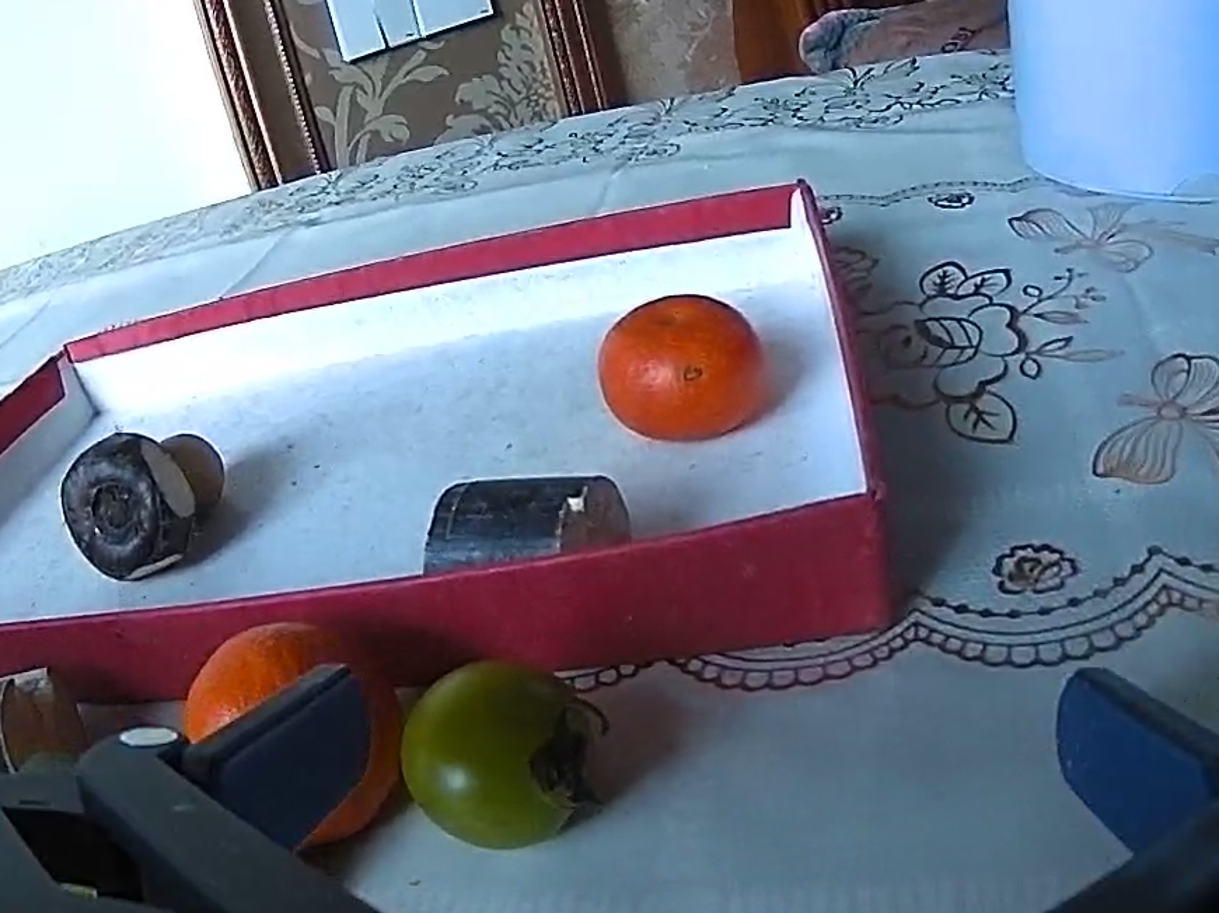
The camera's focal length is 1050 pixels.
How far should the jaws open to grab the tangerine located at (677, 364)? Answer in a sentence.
To fit around the tangerine located at (677, 364), the fingers should spread 5 centimeters.
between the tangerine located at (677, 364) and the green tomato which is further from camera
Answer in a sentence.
In terms of distance to the camera, between the tangerine located at (677, 364) and the green tomato the larger belongs to the tangerine.
